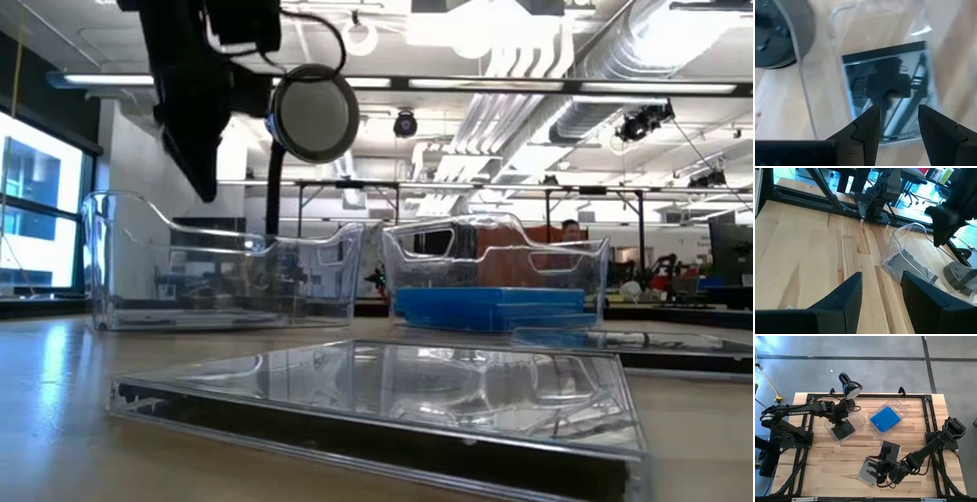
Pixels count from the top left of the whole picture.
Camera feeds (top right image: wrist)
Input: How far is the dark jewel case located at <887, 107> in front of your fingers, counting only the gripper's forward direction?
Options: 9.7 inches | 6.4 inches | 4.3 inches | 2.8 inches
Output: 4.3 inches
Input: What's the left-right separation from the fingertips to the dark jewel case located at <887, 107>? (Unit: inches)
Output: left 0.5 inches
